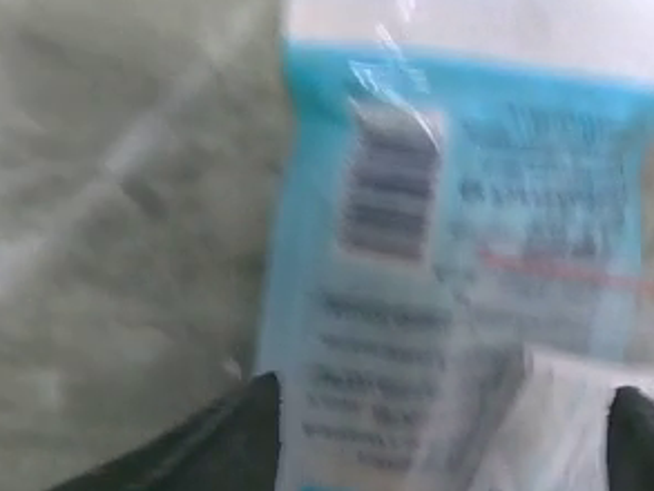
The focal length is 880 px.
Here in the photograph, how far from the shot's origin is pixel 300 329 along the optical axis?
18.1cm

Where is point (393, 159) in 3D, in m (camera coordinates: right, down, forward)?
(0.013, -0.016, 0.168)

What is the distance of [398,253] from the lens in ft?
0.572

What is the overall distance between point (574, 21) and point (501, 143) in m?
0.029

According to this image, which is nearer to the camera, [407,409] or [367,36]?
[367,36]

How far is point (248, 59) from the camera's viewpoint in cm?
17.1

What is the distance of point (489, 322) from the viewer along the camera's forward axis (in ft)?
0.605

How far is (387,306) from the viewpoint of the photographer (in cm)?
17.8

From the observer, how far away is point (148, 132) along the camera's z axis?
6.67 inches

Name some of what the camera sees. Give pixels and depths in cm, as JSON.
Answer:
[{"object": "blue packet", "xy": [436, 201], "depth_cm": 17.1}]

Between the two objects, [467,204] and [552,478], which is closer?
[467,204]

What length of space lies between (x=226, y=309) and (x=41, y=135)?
47 millimetres

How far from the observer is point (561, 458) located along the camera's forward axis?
19.6cm

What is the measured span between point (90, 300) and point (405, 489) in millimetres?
76

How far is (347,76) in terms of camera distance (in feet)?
0.541

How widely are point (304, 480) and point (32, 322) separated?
6.4cm

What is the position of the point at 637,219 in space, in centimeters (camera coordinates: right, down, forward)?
(7.4, -0.6, 20.1)
